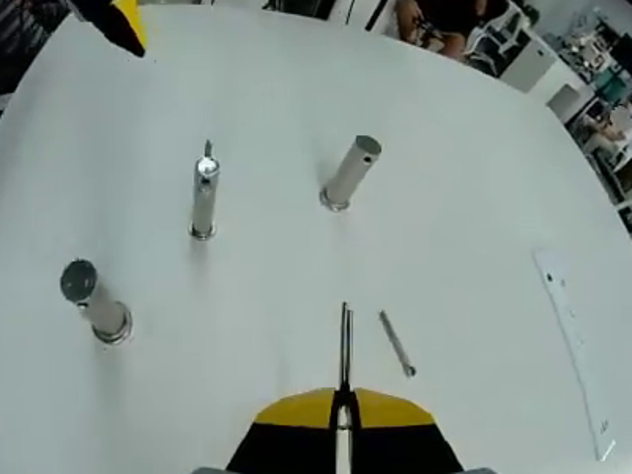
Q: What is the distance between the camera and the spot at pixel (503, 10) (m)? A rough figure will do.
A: 1.75 m
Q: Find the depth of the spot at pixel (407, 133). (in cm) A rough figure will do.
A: 36 cm
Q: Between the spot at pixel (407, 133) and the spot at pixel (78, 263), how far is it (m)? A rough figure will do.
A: 0.35 m
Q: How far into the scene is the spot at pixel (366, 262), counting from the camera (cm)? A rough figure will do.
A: 25 cm
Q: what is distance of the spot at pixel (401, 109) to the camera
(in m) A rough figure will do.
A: 0.39 m
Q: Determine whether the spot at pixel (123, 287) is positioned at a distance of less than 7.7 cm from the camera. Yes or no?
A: no
